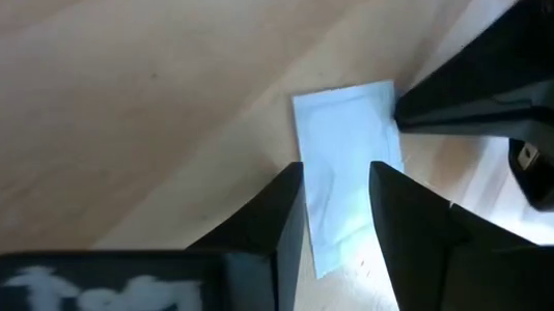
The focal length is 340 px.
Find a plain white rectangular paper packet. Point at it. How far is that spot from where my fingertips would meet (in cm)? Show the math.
Where the fingertips would meet: pixel (345, 181), depth ≈ 10.9 cm
Plain white rectangular paper packet: pixel (348, 133), depth ≈ 11.9 cm
Forward = object depth - fingertip depth = 11.9 - 10.9 = 1.0 cm
Right of the fingertips ≈ 0.2 cm
Down from the fingertips ≈ -1.5 cm
Straight-line distance = sqrt(forward^2 + right^2 + down^2) = sqrt(1.0^2 + 0.2^2 + (-1.5)^2) = 1.8 cm
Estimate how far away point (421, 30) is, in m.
0.154
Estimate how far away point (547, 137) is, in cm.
13.8
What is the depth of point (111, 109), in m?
0.068
